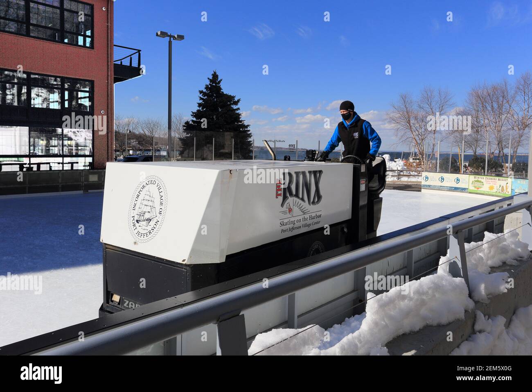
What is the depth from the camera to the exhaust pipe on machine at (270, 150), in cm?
591.0
